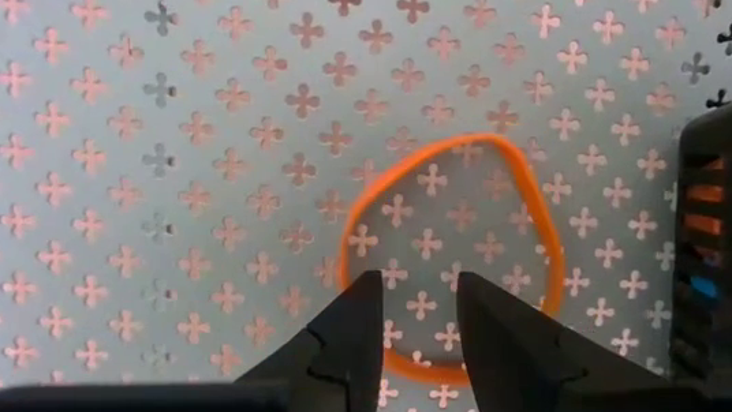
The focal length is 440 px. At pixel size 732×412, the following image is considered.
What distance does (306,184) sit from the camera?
113 mm

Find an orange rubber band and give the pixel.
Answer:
(452, 257)

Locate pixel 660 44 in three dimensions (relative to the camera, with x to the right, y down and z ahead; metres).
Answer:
(0.075, -0.041, 0.110)

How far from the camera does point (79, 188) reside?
0.370 feet

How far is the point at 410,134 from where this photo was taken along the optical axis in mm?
112

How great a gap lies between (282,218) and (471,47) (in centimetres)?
6.4

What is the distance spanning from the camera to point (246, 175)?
0.113 metres

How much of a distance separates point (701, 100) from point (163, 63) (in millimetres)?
137

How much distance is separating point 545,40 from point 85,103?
4.53 inches

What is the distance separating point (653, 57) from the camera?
11.1 cm

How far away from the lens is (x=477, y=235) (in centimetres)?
11.5

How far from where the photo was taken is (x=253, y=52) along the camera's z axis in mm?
109

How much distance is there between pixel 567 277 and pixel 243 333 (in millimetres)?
87

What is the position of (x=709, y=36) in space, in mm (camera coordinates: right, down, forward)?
(88, -44, 110)

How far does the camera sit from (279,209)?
11.3cm
